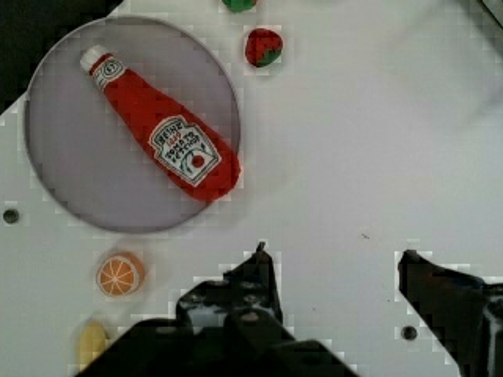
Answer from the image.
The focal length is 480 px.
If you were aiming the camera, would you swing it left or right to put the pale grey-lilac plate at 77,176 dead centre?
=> Left.
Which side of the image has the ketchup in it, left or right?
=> Left.
